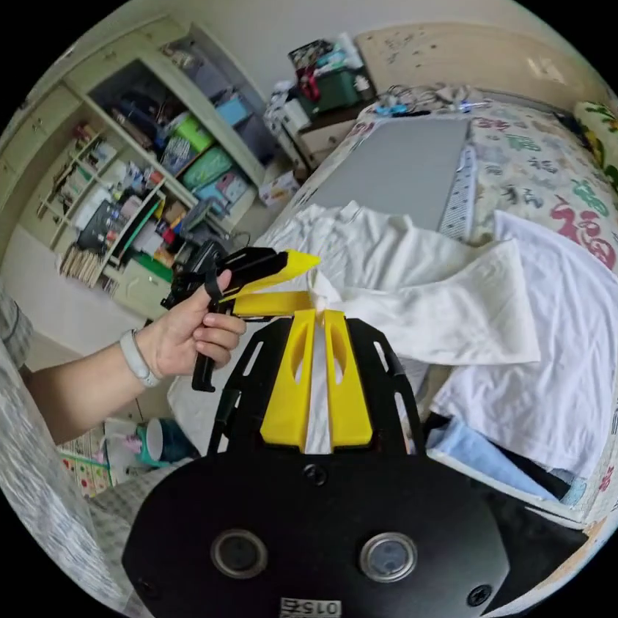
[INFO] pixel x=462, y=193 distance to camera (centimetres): 34.2
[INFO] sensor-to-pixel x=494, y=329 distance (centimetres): 20.2
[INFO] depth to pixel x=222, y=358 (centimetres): 20.8
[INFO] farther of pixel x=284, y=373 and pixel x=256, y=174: pixel x=256, y=174
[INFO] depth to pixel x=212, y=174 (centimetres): 160.2
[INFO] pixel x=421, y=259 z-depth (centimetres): 32.4
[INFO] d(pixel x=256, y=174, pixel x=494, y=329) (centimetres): 233.0
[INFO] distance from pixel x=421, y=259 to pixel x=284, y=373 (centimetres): 33.7
